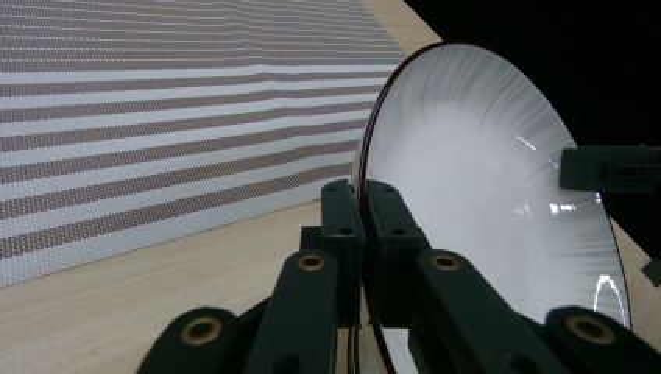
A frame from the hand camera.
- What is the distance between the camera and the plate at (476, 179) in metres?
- 0.192 m
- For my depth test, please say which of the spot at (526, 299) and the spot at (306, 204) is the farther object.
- the spot at (306, 204)
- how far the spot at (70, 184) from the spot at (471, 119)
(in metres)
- 0.235 m
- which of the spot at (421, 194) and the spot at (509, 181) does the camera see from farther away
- the spot at (509, 181)
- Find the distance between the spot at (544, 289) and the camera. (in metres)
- 0.191 m
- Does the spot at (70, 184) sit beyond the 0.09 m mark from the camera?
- yep
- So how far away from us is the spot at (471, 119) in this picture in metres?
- 0.191 m
